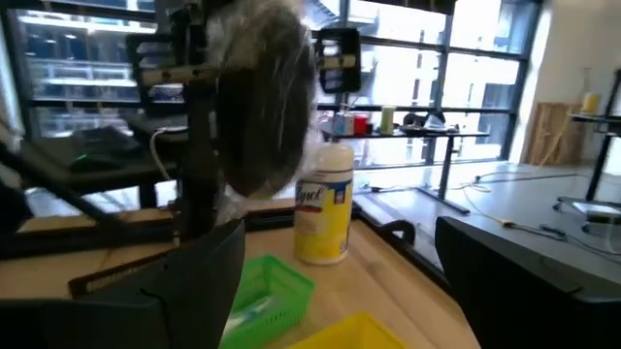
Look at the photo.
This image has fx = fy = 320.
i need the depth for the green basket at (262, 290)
0.49 m.

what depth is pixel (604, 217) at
2.91 m.

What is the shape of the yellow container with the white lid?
Cylindrical, with a rounded top

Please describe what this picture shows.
The picture shows a view between two dark gripper fingers of a wooden work surface with a green basket, a yellow and white container and dark equipment partly wrapped in clear plastic, in front of large windows.

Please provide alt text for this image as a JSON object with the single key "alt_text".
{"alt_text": "A wooden table holding a yellow container with a white lid and a green basket, in a bright room with large windows."}

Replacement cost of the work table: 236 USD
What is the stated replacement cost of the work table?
The stated replacement cost of the work table is 236 USD.

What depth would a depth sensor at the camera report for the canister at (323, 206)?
0.54 m.

